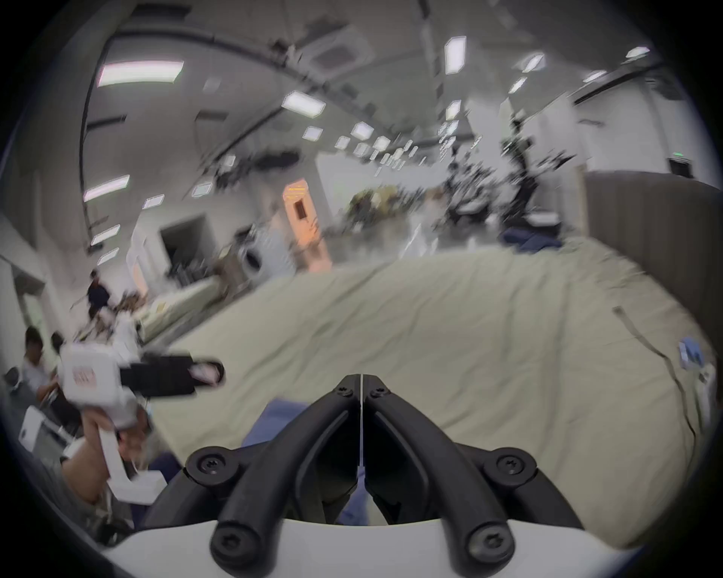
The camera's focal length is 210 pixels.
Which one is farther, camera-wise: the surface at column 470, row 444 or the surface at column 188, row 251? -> surface at column 188, row 251
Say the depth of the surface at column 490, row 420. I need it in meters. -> 0.23
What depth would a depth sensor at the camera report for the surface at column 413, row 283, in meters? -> 0.75
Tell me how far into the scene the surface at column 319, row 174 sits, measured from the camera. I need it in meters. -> 7.04
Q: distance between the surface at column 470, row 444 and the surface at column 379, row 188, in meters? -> 7.79
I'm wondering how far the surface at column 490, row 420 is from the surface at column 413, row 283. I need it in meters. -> 0.55
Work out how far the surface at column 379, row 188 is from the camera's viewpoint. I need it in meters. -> 7.01
